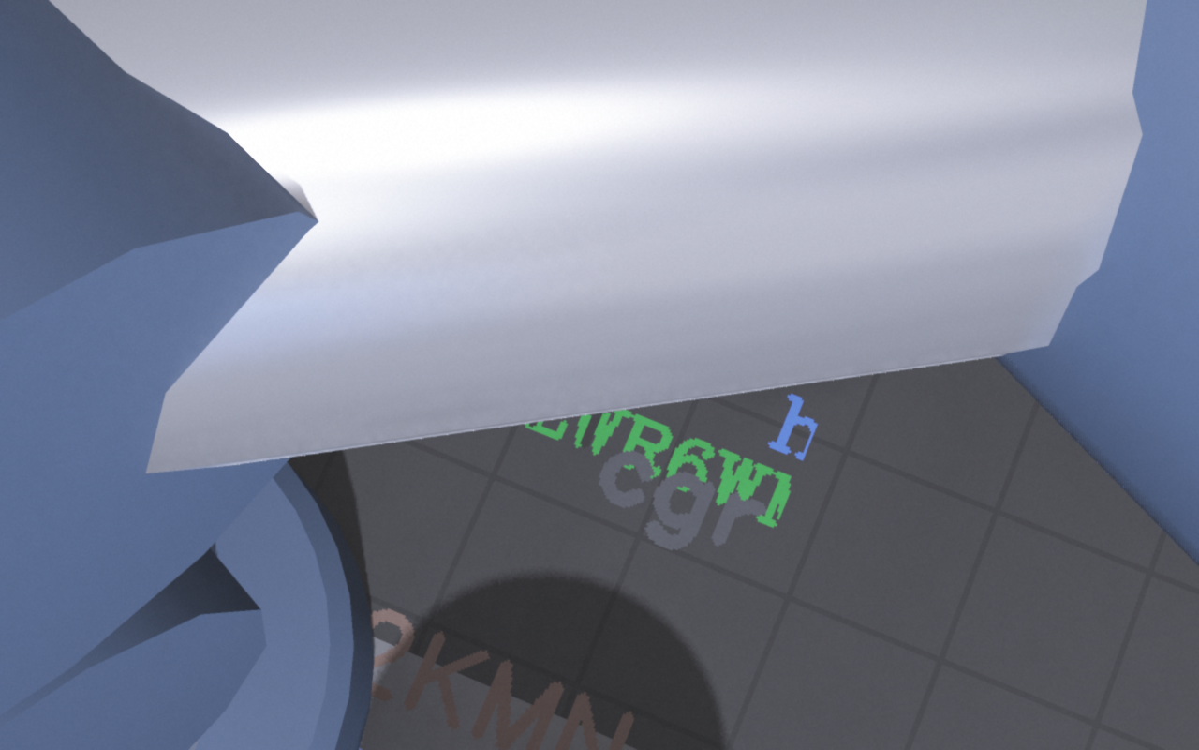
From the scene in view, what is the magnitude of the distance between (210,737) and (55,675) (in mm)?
157

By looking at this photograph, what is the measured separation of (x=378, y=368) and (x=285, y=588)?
20.4 centimetres

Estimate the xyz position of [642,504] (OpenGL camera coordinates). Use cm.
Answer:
(0.9, -2.8, -40.7)

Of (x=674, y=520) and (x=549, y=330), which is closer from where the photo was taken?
(x=549, y=330)

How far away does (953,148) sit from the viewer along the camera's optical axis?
7.02 inches

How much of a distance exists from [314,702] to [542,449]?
3.11 inches

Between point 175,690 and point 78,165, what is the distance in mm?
125

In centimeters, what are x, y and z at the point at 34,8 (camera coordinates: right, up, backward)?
(-4.7, 3.1, -15.7)

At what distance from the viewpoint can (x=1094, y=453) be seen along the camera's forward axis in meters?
0.220

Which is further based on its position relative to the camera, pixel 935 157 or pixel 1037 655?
pixel 1037 655

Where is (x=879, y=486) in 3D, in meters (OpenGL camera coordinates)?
(0.061, -0.024, -0.407)

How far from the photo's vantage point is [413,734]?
1.302ft

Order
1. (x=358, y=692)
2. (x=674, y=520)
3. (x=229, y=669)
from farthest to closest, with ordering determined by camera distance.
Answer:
(x=674, y=520) → (x=358, y=692) → (x=229, y=669)

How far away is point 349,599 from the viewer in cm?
37.3

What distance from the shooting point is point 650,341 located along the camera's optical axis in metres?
0.183

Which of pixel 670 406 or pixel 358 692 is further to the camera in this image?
pixel 670 406

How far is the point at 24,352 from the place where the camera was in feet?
0.471

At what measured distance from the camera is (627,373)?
18.7 cm

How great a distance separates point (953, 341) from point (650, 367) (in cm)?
3.4

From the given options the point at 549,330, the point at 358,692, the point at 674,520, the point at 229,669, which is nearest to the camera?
the point at 549,330

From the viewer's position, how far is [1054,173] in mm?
183

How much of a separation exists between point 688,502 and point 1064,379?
0.676ft

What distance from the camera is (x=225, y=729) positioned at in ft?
1.193
